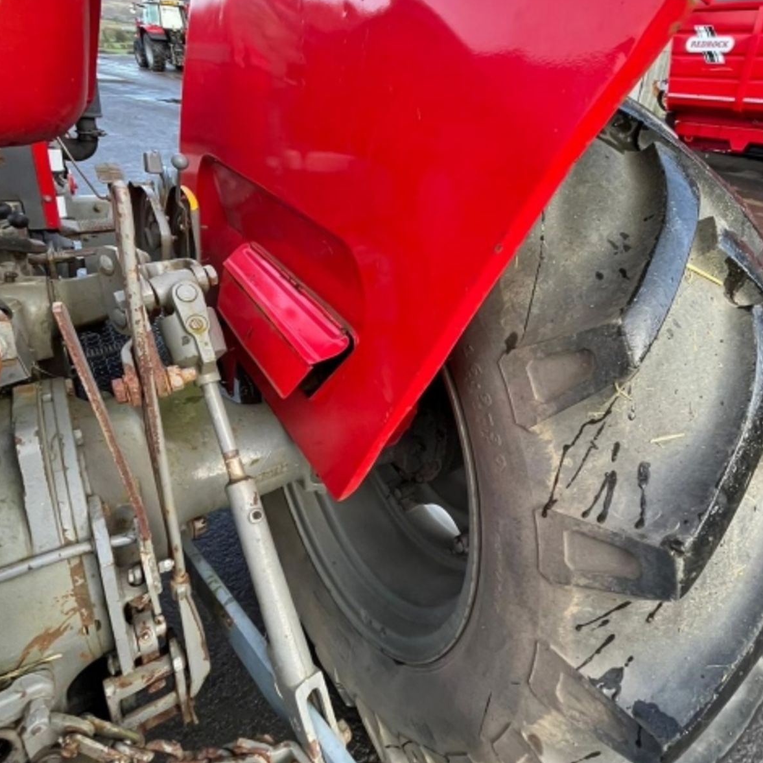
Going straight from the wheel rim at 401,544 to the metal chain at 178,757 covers 450 mm.
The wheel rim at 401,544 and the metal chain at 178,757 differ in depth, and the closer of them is the metal chain.
